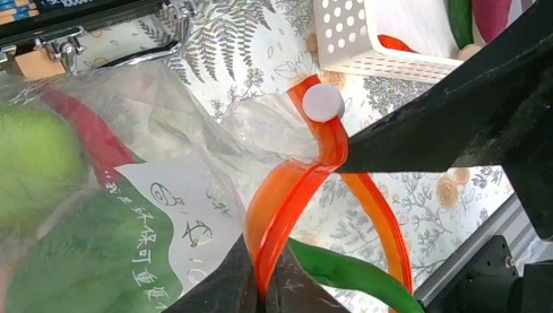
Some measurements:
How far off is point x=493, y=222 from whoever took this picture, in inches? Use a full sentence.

Relative to the camera, point x=493, y=222 sits at a depth of 24.1 in.

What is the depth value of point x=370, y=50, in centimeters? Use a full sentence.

From where the picture was taken, point x=370, y=50 is about 41.5 cm away.

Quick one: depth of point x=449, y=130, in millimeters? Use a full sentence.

The range from the camera to point x=449, y=130 is 179 mm.

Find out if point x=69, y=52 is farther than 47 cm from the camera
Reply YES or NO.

NO

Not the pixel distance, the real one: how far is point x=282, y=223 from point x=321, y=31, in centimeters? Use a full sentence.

Measured in 3D, the distance from point x=282, y=223 to point x=321, y=31 is 39.9 cm.

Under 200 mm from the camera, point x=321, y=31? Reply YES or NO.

NO

